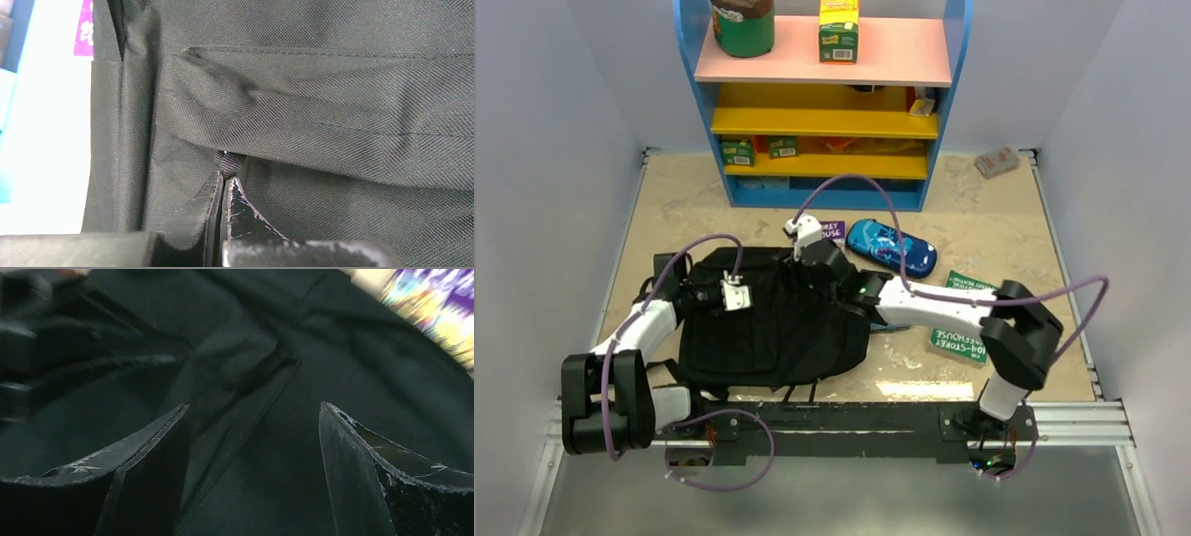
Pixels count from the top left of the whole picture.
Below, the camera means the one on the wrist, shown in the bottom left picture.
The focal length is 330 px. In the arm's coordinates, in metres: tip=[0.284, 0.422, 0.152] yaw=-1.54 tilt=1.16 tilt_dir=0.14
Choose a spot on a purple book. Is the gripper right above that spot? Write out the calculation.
Purple book: pixel (470, 323)
Spot straight below the gripper: (288, 429)
Offset right in the picture ~ 0.131 m
Offset up in the picture ~ 0.071 m
Picture right, in the arm's axes = (cos(yaw), sin(yaw)) = (cos(-1.54), sin(-1.54)) = (0.031, -1.000)
Picture up, in the arm's axes = (-sin(yaw), cos(yaw)) = (1.000, 0.031)
Move = offset right * picture right + offset up * picture up = 0.131 * (0.031, -1.000) + 0.071 * (1.000, 0.031) = (0.075, -0.129) m
New position = tip + move = (0.284, 0.422) + (0.075, -0.129) = (0.359, 0.293) m
Distance to move = sqrt(0.075**2 + (-0.129)**2) = 0.149 m
Lined up (within 0.02 m)? 0.149 >= 0.02, so no
